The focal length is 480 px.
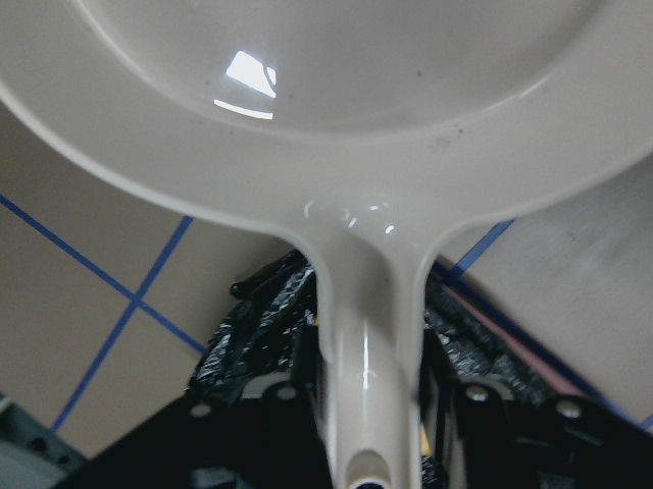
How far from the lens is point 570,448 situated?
0.095 m

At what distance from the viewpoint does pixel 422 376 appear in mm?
132

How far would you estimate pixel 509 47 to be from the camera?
17.2 cm

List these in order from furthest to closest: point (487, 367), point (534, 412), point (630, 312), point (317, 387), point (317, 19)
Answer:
point (630, 312)
point (487, 367)
point (317, 19)
point (317, 387)
point (534, 412)

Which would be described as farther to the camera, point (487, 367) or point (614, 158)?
point (487, 367)

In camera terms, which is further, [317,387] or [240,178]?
[240,178]

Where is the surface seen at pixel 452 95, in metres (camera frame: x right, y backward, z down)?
(0.044, -0.178, -0.055)

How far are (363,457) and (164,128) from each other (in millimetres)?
124

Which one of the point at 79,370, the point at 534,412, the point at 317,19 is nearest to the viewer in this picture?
the point at 534,412

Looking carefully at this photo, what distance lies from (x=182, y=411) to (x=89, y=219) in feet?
1.522

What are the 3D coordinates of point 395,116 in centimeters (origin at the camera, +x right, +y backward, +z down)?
(2.3, -18.0, -4.8)

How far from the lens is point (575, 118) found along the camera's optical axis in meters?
0.158

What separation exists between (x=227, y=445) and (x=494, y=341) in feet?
1.126

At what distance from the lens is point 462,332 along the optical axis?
398 mm

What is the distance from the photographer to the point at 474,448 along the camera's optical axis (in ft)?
0.295

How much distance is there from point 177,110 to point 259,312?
0.871 ft

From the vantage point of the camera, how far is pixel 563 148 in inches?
6.11

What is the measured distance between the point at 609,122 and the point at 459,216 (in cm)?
5.6

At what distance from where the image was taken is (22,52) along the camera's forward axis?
14.0 centimetres

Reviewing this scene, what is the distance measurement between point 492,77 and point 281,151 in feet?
0.269

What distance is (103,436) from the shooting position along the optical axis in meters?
0.596

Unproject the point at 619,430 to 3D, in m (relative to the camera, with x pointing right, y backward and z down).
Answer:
(0.057, -0.095, 0.038)

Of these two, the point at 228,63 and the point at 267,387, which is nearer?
the point at 267,387
